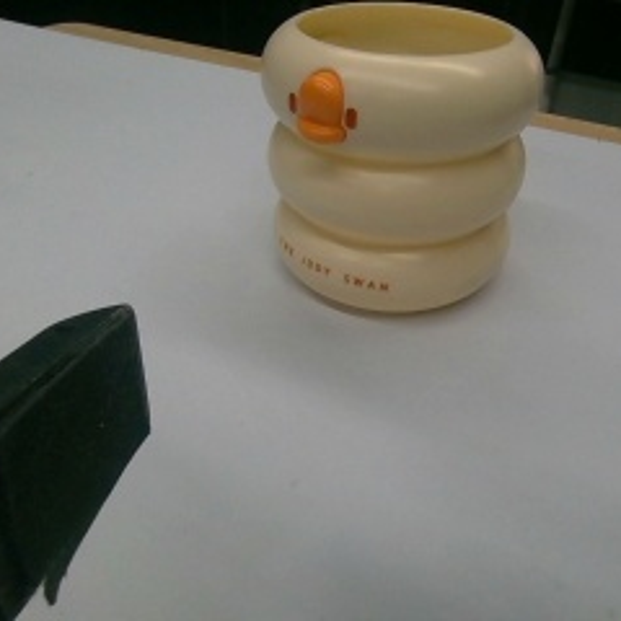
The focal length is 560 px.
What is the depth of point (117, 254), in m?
0.255
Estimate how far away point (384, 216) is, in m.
0.193
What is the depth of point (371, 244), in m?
0.204
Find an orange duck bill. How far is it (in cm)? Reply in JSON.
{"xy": [322, 107], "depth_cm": 17.3}
